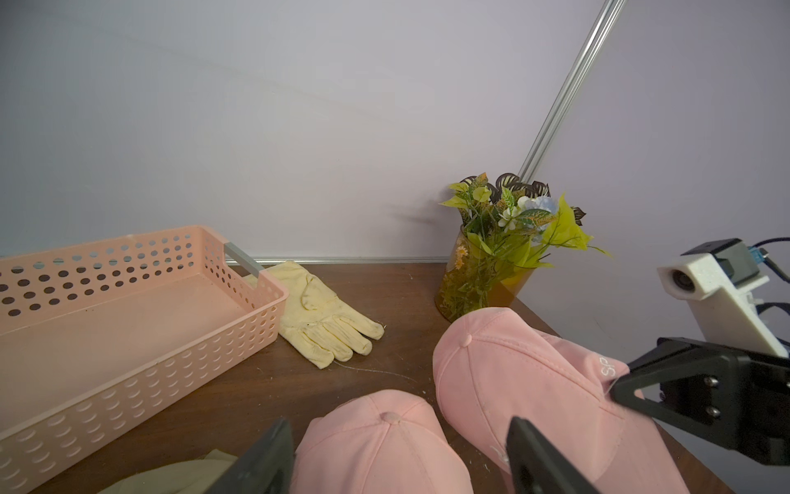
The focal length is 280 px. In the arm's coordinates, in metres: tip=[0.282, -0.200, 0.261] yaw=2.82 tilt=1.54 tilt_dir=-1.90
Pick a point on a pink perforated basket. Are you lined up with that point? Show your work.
Pink perforated basket: pixel (130, 316)
Going straight down, the gripper lands: below the image
Offset right in the image ≈ -0.294 m
Offset up in the image ≈ 0.233 m
Image right, in the arm's axes = (cos(yaw), sin(yaw)) = (cos(2.82), sin(2.82)) = (-0.949, 0.316)
Image up, in the arm's axes = (-sin(yaw), cos(yaw)) = (-0.316, -0.949)
Move = offset right · image right + offset up · image up = -0.294 · (-0.949, 0.316) + 0.233 · (-0.316, -0.949) = (0.205, -0.314) m
Goal = tip + move = (0.282, -0.200) + (0.205, -0.314) = (0.487, -0.514) m
Length of the move = √(0.205² + (-0.314)²) = 0.375 m
Lined up (within 0.02 m)? 0.375 ≥ 0.02, so no
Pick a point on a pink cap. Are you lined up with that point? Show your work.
Pink cap: pixel (506, 369)
Going straight down, the gripper lands: below the image
Offset right in the image ≈ 0.118 m
Offset up in the image ≈ 0.110 m
Image right, in the arm's axes = (cos(yaw), sin(yaw)) = (cos(2.82), sin(2.82)) = (-0.949, 0.316)
Image up, in the arm's axes = (-sin(yaw), cos(yaw)) = (-0.316, -0.949)
Move = offset right · image right + offset up · image up = 0.118 · (-0.949, 0.316) + 0.110 · (-0.316, -0.949) = (-0.147, -0.067) m
Goal = tip + move = (0.282, -0.200) + (-0.147, -0.067) = (0.135, -0.267) m
Length of the move = √((-0.147)² + (-0.067)²) = 0.162 m
Lined up (within 0.02 m)? 0.162 ≥ 0.02, so no
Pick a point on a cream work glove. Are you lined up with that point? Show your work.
Cream work glove: pixel (322, 326)
Going straight down, the gripper lands: below the image
Offset right in the image ≈ -0.052 m
Offset up in the image ≈ 0.284 m
Image right, in the arm's axes = (cos(yaw), sin(yaw)) = (cos(2.82), sin(2.82)) = (-0.949, 0.316)
Image up, in the arm's axes = (-sin(yaw), cos(yaw)) = (-0.316, -0.949)
Move = offset right · image right + offset up · image up = -0.052 · (-0.949, 0.316) + 0.284 · (-0.316, -0.949) = (-0.040, -0.286) m
Goal = tip + move = (0.282, -0.200) + (-0.040, -0.286) = (0.242, -0.486) m
Length of the move = √((-0.040)² + (-0.286)²) = 0.289 m
Lined up (within 0.02 m)? 0.289 ≥ 0.02, so no
